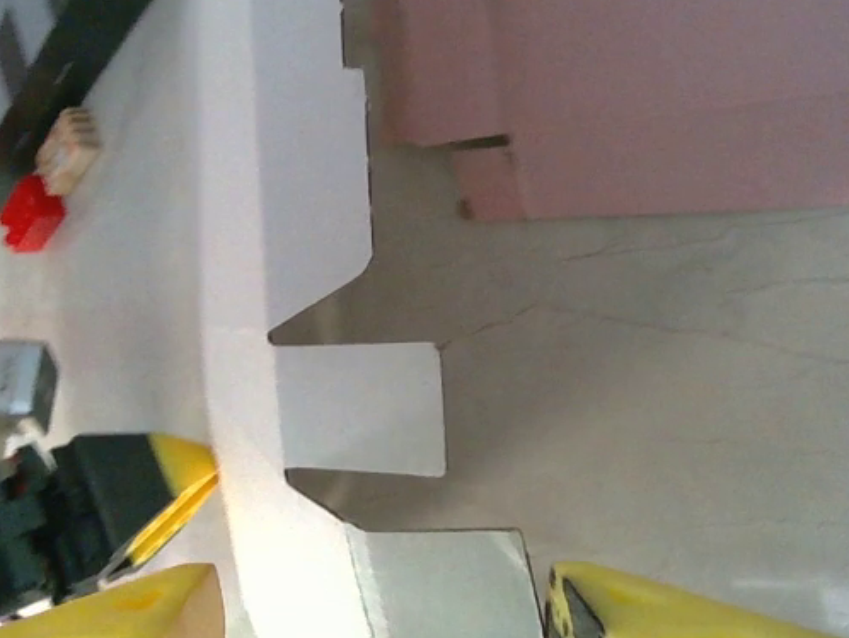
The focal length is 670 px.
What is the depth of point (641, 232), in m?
0.196
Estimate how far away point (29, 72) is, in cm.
37.0
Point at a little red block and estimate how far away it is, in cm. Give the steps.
Pixel: (31, 215)
Edges: (8, 201), (53, 231)
Size in pixels = √((53 - 8)² + (231 - 201)²) = 54 px
Real size ≈ 3.5 cm
Distance = focal length × real size / size in pixels = 670 × 3.5 / 54 = 43.4 cm
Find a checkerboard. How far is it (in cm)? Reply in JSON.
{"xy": [9, 23], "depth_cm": 37.4}
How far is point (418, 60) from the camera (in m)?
0.219
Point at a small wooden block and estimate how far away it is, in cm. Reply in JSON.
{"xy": [65, 156], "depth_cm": 41.4}
